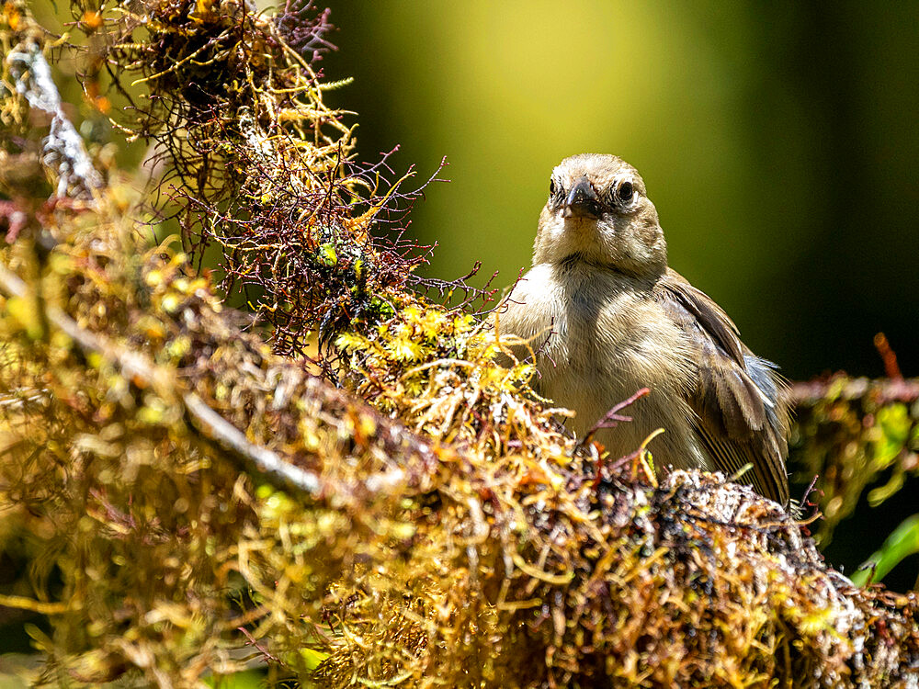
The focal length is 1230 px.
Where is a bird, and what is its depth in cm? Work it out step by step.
Position in the image: (641, 335)
Edges: (542, 208), (782, 503)
Size in the image = sqrt((782 - 542)**2 + (503 - 208)**2) = 380 px
Actual size ~ 7.0 cm
Depth = focal length * actual size / size in the image = 1230 * 7.0 / 380 = 22.7 cm
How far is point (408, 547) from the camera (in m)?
0.15
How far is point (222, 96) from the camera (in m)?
0.18
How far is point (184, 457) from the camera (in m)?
0.14
